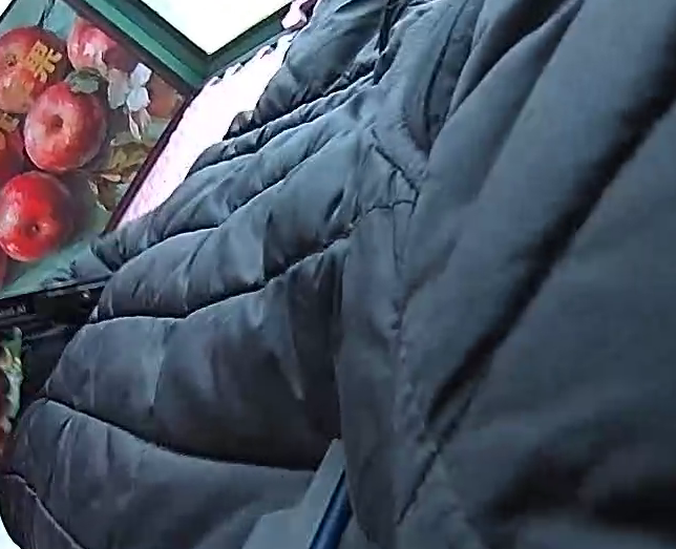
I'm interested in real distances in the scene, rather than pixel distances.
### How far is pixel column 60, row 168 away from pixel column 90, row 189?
Approximately 43 mm

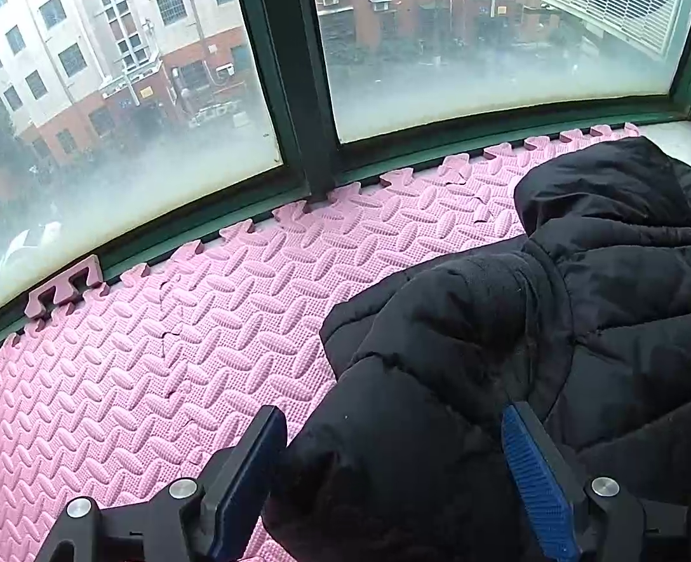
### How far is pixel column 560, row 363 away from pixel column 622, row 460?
Approximately 58 mm

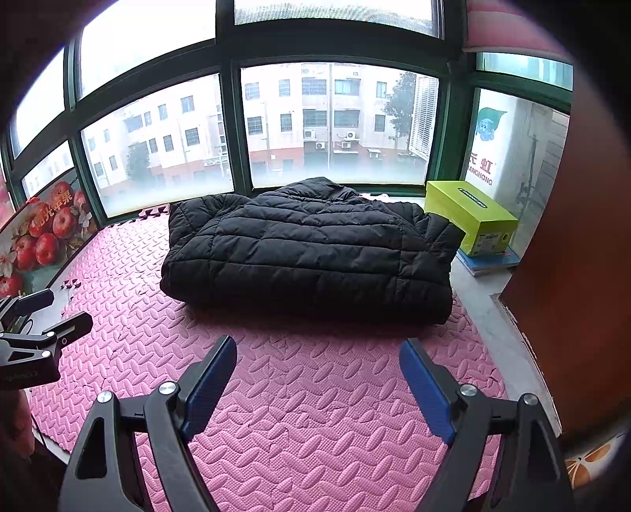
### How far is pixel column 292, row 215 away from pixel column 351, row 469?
Approximately 325 mm

